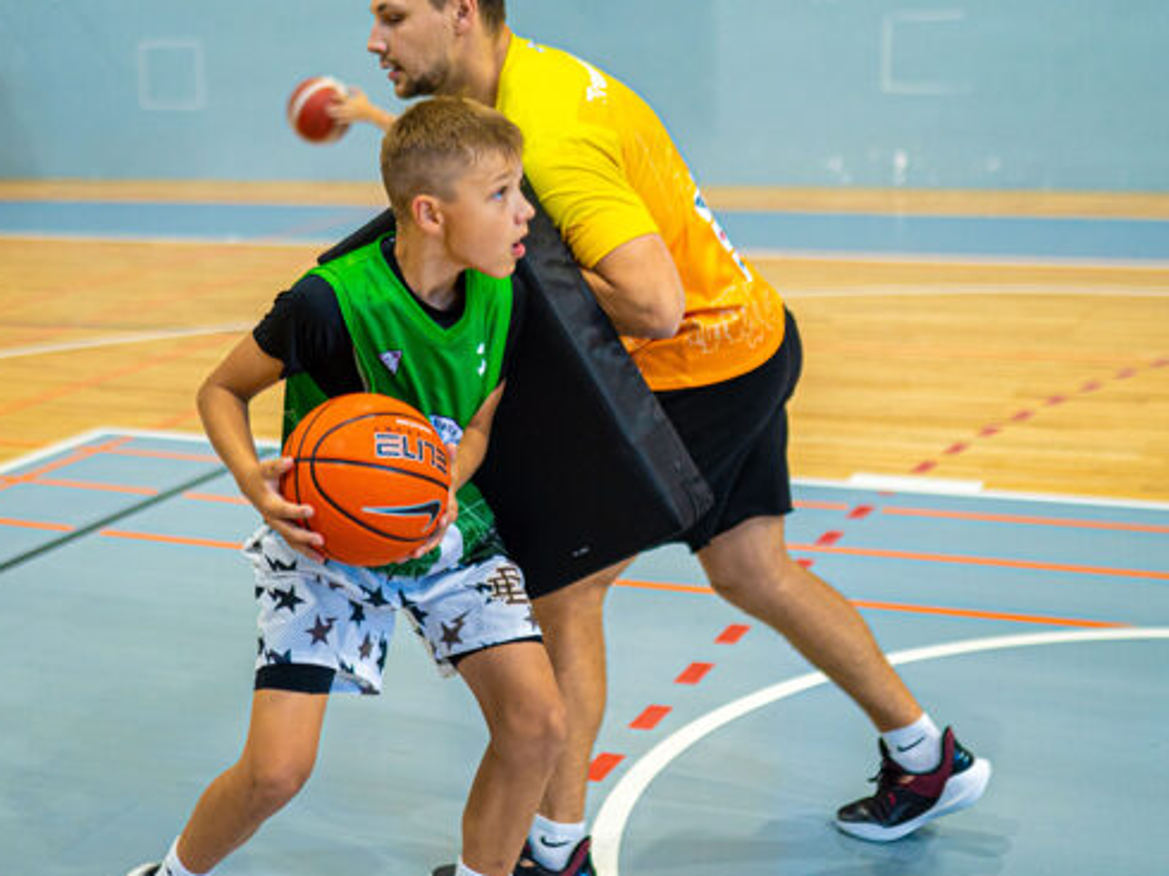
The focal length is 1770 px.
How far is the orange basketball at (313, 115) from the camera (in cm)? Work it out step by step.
Edge pixels: (316, 77), (316, 144)
Actual size ≈ 26.4 cm
Size in pixels = 144 - 77 = 67 px
Distance from the camera = focal length * actual size / size in pixels = 1770 * 26.4 / 67 = 697.4 cm
